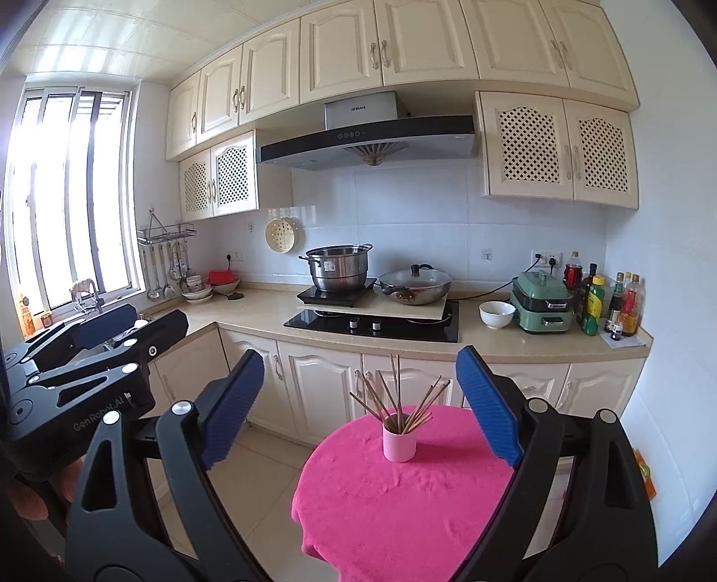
Find the pink cloth and give the pixel. (Use "None" if it's out of view.)
=> column 403, row 493
Give the pixel coordinates of the pink cup. (Use "None" if it's out of view.)
=> column 399, row 443
